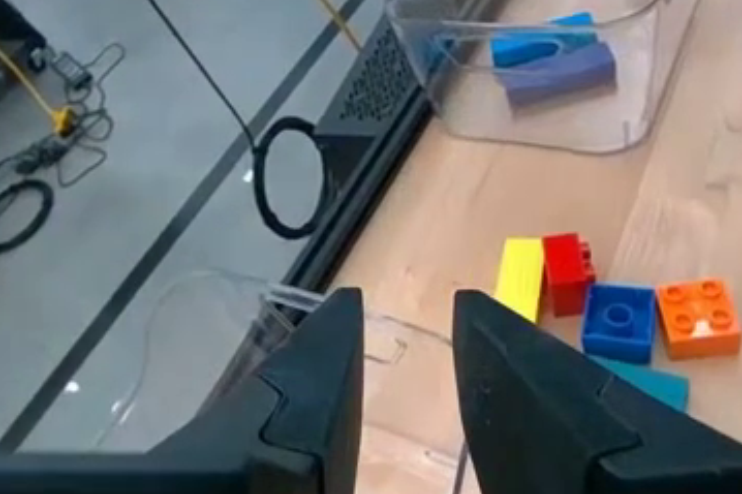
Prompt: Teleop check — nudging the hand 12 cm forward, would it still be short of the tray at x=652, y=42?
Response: Yep

